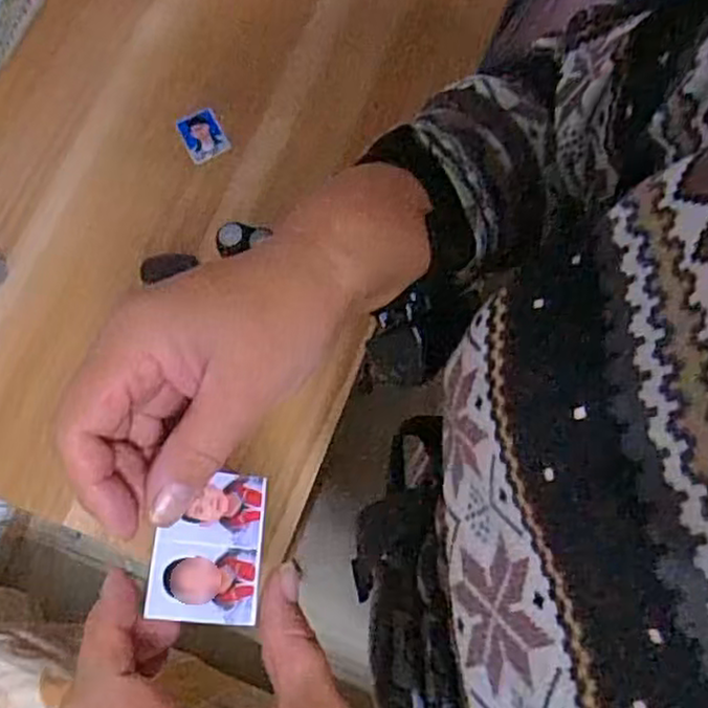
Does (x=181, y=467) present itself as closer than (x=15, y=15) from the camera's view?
Yes

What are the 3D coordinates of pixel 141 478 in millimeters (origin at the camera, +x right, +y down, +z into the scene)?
(-77, 45, 271)

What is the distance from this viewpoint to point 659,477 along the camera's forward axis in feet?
0.733

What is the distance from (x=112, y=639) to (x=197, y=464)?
62mm

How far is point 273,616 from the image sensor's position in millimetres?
272

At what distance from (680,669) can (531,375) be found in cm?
10.6

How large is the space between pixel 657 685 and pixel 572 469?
6.7 centimetres

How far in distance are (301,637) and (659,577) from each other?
125 millimetres

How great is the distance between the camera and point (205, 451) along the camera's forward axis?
0.862 feet

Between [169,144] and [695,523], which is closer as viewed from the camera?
[695,523]

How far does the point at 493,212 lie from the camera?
0.345m

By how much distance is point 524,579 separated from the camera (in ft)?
0.864

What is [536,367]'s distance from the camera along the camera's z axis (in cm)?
27.3

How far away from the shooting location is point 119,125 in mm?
764

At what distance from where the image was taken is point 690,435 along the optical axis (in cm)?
21.7

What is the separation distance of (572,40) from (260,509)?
0.280 meters

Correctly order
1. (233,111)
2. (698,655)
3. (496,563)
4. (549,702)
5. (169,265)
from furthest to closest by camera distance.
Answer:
(233,111)
(169,265)
(496,563)
(549,702)
(698,655)

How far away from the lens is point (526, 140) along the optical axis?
362mm

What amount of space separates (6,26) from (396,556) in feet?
2.247

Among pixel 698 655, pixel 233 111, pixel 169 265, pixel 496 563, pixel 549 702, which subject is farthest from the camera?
pixel 233 111

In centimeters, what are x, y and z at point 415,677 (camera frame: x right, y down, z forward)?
(3.0, 16.0, 36.8)

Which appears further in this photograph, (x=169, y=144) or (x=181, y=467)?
(x=169, y=144)

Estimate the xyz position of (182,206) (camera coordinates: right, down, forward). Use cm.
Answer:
(-17.2, -14.8, 74.9)
